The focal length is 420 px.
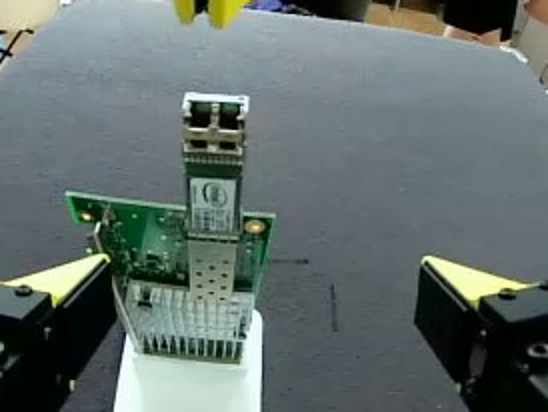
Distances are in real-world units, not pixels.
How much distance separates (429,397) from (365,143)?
9.10 inches

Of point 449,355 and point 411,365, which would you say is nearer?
point 449,355

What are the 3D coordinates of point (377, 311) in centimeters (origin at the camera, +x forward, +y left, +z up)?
(27.4, -6.8, -7.3)

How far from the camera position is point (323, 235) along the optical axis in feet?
1.016

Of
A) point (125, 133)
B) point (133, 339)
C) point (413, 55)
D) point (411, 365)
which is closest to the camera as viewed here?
point (133, 339)

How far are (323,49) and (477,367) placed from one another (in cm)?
45.4

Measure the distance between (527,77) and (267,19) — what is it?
15.27 inches

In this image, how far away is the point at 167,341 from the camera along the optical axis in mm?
197

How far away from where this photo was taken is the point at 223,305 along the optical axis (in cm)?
16.3

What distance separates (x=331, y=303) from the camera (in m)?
0.274

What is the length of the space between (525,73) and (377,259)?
16.95 inches

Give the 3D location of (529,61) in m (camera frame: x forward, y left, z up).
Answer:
(1.702, -1.265, 0.638)

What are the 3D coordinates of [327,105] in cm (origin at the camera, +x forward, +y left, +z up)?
(40.8, -5.3, 9.9)

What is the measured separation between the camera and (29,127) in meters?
0.330

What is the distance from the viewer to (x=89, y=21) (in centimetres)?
45.8

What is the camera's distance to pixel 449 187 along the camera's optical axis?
13.95 inches

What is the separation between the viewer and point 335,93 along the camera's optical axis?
0.423 metres

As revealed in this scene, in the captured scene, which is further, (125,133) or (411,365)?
(125,133)

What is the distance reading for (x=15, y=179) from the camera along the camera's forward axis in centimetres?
29.4

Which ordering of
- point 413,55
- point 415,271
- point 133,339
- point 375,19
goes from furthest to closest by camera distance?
point 375,19, point 413,55, point 415,271, point 133,339

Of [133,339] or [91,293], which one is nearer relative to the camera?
[91,293]

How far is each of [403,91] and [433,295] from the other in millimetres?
382

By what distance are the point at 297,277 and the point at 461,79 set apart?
1.174ft
